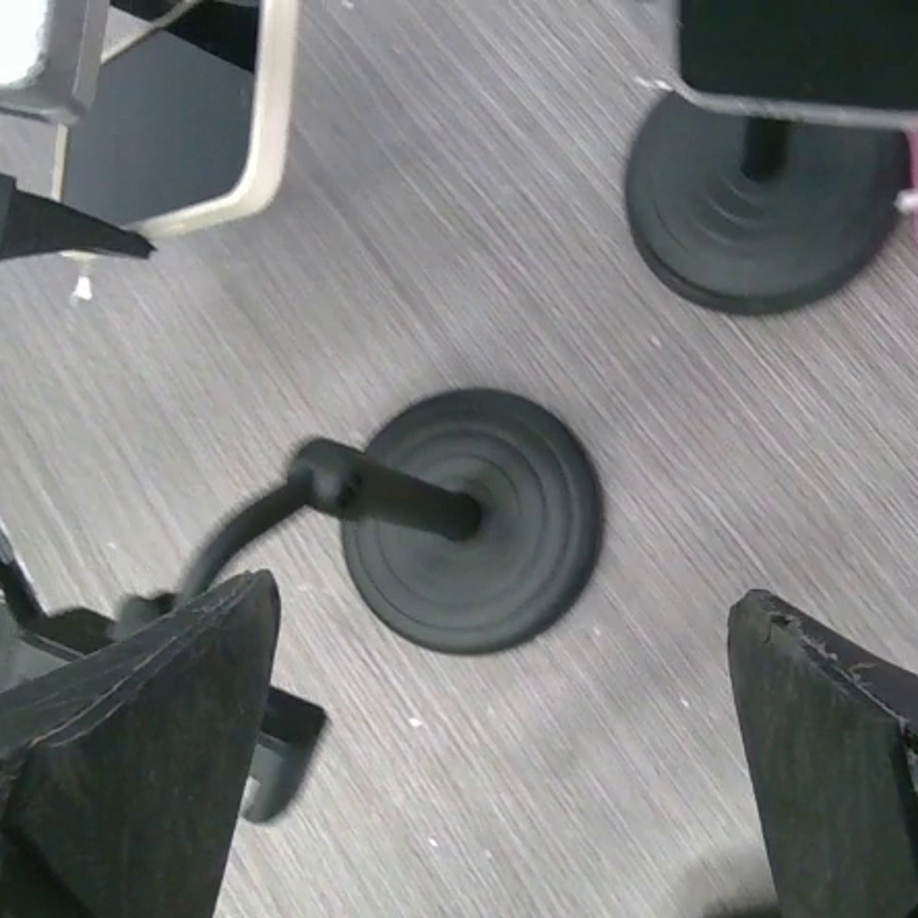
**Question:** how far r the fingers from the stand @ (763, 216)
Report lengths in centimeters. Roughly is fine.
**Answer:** approximately 26 centimeters

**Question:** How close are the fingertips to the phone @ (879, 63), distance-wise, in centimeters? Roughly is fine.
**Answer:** approximately 15 centimeters

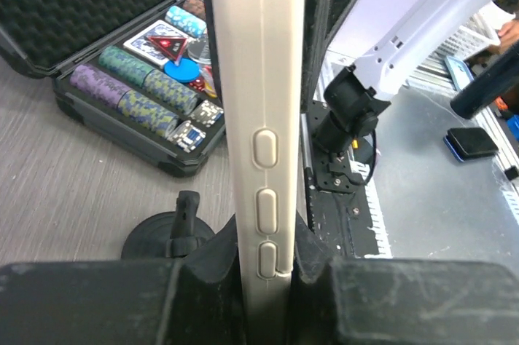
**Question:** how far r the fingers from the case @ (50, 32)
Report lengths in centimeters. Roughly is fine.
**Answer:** approximately 43 centimeters

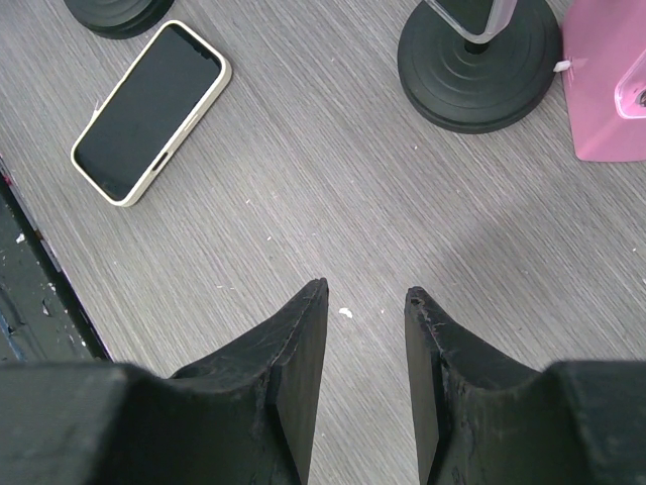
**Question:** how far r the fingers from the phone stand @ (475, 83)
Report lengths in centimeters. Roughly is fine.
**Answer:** approximately 21 centimeters

